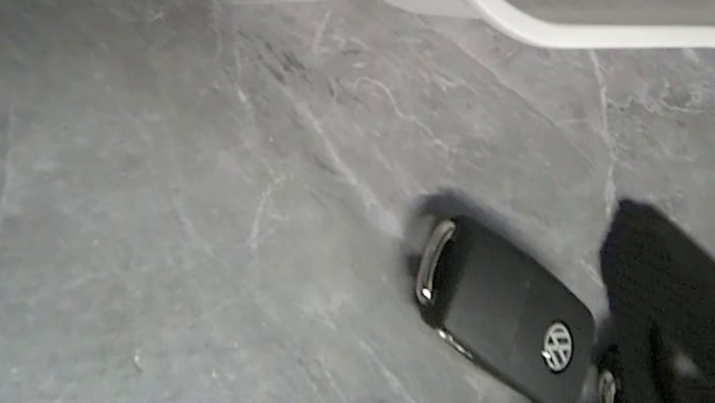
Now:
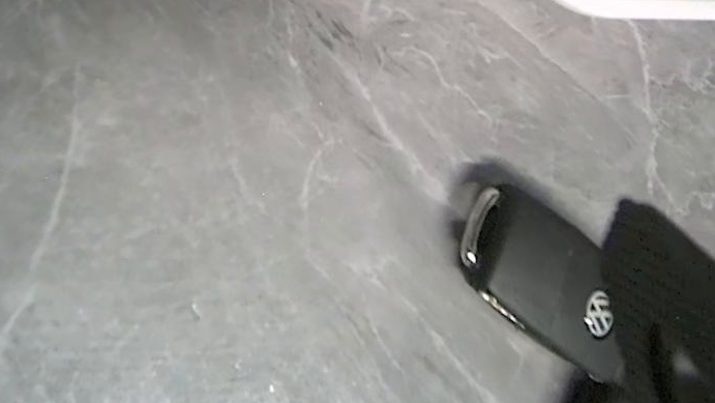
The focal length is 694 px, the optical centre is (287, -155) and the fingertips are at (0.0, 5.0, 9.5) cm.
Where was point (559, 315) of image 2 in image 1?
[516, 350]
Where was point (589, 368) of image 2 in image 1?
out of view
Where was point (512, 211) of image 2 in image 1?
[468, 245]
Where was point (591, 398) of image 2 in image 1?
out of view
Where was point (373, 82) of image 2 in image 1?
[325, 114]
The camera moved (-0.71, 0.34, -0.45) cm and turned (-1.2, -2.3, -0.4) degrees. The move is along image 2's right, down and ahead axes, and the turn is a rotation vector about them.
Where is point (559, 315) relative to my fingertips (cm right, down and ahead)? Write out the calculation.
In image 1: (516, 350)
Lens distortion: small
Corrected for the turn = (516, 350) rotated by (1.2, 2.3, 0.4) degrees = (540, 337)
Parallax in y = 337 - 315 = 22 px
Pixels from centre = 337 - (-155) = 492 px
Depth = (focal length · move down - pixels from centre · move ahead) / parallax = (694 · 0.34 - 492 · (-0.45)) / 22 = (235.96 - (-221.4)) / 22 = 457.36 / 22 = 20.8 cm
Right of the camera ≈ 8.2 cm
Down from the camera ≈ 13.2 cm
Offset = (right, down, depth) - fingertips = (8.2, 13.2, 20.8) - (0.0, 5.0, 9.5) = (8.2, 8.2, 11.3) cm
Would the fingertips close on that exact spot? no
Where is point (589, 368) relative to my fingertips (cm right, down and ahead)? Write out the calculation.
In image 1: out of view, so can't triangulate
Depth ≈ 21.3 cm
Right of the camera ≈ 9.3 cm
Down from the camera ≈ 15.1 cm
Offset = (right, down, depth) - fingertips = (9.3, 15.1, 21.3) - (0.0, 5.0, 9.5) = (9.3, 10.1, 11.8) cm
Would the fingertips close on that exact spot? no
